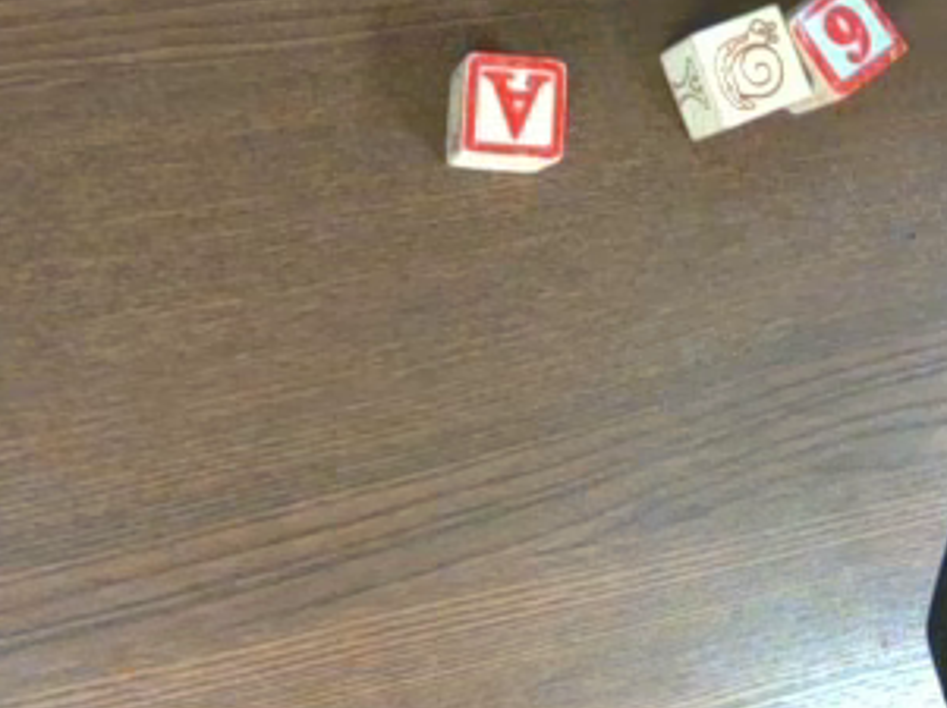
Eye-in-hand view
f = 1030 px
[request] Set the gripper width for the red-edged block seen at (511, 89): how wide is it? Round it.
[reply] 3 centimeters
